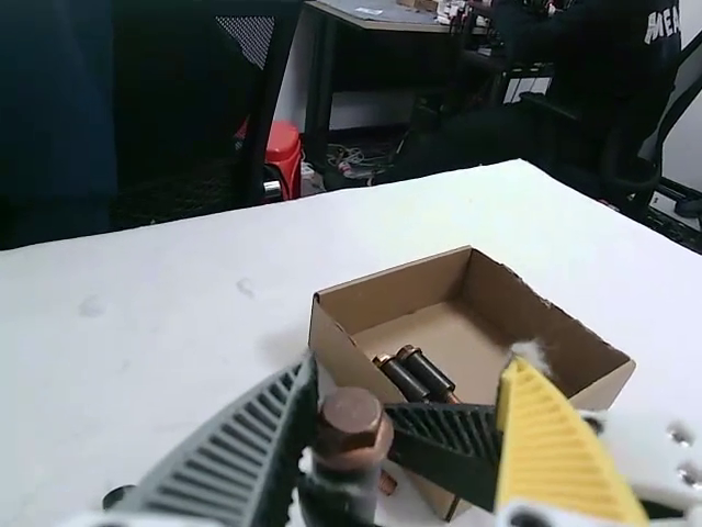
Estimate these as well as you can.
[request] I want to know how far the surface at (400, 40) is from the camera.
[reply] Estimated at 2.00 metres.
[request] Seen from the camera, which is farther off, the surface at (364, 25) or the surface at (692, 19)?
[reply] The surface at (692, 19) is further away.
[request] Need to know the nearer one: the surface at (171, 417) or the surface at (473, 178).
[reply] Should be the surface at (171, 417).
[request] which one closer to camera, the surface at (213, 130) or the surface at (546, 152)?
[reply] The surface at (213, 130) is closer.
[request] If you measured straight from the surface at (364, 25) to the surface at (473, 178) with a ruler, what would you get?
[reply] About 1.22 metres apart.
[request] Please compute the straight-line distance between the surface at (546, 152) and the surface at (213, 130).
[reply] Looks like 1.22 metres.
